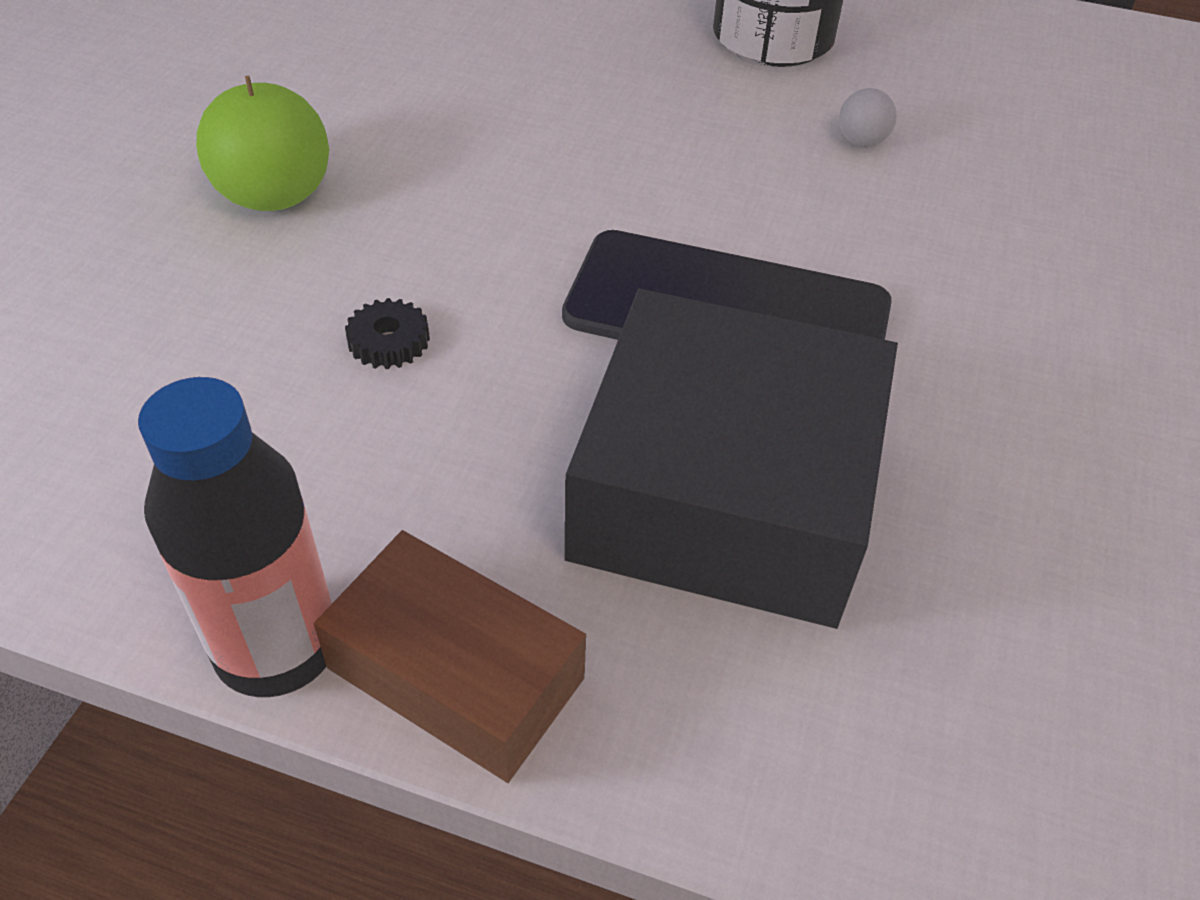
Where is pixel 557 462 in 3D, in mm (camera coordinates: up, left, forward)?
(-6, 19, 485)

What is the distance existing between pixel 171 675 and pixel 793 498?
240 mm

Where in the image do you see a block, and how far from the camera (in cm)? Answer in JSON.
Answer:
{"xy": [453, 653], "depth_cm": 38.5}

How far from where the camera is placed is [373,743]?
15.61 inches

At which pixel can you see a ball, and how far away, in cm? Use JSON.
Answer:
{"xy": [867, 117], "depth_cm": 62.7}

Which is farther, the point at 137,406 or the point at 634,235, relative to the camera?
the point at 634,235

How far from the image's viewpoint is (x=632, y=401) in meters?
0.432

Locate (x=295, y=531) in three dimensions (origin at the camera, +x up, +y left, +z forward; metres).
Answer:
(-0.026, 0.099, 0.358)

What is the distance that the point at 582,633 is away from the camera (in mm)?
392

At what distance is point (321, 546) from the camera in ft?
1.483

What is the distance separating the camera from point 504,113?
66.2 cm

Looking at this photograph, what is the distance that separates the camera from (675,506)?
15.90 inches

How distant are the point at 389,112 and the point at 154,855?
95.0 centimetres

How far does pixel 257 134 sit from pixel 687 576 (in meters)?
0.312

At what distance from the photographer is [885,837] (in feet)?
1.246

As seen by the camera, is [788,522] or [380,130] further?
[380,130]

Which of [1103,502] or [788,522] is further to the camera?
[1103,502]

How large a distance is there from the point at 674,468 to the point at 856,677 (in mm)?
107

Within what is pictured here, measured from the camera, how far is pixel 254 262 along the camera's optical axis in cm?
56.6
